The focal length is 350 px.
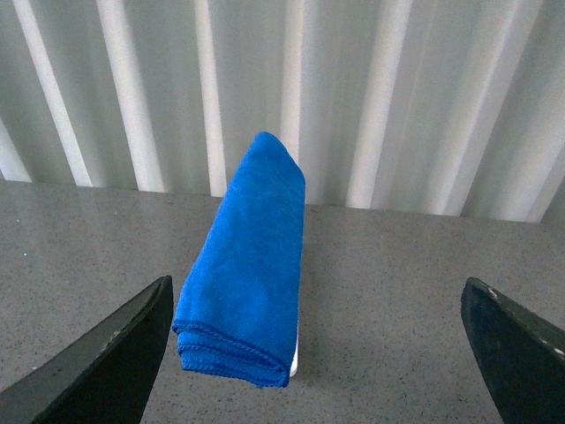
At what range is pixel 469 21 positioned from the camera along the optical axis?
53.8 centimetres

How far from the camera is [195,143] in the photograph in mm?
692

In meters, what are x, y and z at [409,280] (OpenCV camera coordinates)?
(0.192, 0.096, 0.532)

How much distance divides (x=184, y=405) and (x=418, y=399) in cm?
24.3

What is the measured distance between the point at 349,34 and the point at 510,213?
0.475 metres

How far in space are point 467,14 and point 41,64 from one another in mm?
703

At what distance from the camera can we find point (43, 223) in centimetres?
62.3

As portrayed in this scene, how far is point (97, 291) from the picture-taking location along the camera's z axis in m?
0.485

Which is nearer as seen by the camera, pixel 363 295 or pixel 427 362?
pixel 427 362

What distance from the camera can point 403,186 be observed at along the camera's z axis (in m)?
0.714

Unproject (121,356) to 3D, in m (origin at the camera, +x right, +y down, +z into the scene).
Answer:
(-0.034, 0.029, 0.073)

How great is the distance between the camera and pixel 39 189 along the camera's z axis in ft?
2.390

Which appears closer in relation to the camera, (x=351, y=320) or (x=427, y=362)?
(x=427, y=362)

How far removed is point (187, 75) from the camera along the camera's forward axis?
2.031 feet

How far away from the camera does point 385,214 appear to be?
705 mm

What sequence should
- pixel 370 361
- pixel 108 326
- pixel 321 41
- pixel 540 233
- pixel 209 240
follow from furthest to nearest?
1. pixel 540 233
2. pixel 321 41
3. pixel 370 361
4. pixel 209 240
5. pixel 108 326

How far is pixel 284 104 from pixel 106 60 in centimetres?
32.2

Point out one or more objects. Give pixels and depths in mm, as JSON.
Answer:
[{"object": "towel", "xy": [246, 266], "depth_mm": 312}]
